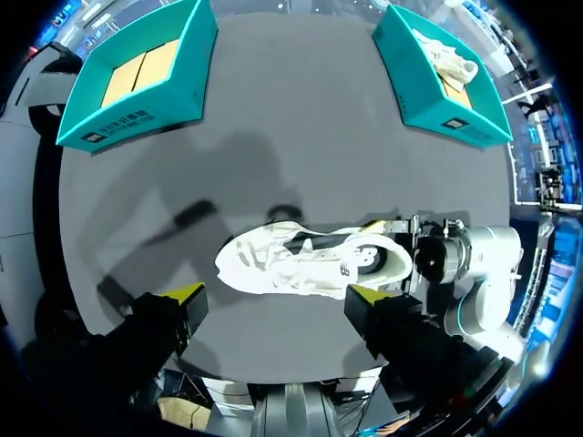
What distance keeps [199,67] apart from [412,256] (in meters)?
0.503

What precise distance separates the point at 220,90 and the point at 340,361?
25.41 inches

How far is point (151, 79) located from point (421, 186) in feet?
1.676

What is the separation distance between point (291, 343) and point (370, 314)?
1.137 feet

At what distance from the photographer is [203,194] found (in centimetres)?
31.6

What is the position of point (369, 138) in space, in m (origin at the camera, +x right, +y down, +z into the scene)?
(0.159, -0.149, 0.317)

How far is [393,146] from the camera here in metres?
0.319

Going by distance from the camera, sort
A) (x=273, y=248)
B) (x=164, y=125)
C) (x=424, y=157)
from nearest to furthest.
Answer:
(x=273, y=248), (x=164, y=125), (x=424, y=157)

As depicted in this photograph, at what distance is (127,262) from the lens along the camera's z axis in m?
0.320

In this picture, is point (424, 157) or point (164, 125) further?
point (424, 157)

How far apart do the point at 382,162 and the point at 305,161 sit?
0.148 meters

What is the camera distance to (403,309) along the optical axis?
0.204ft

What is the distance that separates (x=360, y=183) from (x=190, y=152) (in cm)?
31.3

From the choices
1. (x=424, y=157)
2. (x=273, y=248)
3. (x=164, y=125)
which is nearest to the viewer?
(x=273, y=248)

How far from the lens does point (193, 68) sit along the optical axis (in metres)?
0.227

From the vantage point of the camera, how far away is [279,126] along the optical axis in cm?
31.2

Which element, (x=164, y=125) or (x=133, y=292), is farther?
(x=133, y=292)

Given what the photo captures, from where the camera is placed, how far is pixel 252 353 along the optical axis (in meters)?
0.341

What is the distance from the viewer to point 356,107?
0.312m

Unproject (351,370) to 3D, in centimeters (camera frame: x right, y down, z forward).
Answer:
(16.8, 38.6, 35.4)

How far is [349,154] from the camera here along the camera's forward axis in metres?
0.319

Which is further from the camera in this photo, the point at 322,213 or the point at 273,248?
the point at 322,213

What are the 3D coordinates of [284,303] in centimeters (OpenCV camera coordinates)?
(-0.1, 15.9, 33.4)
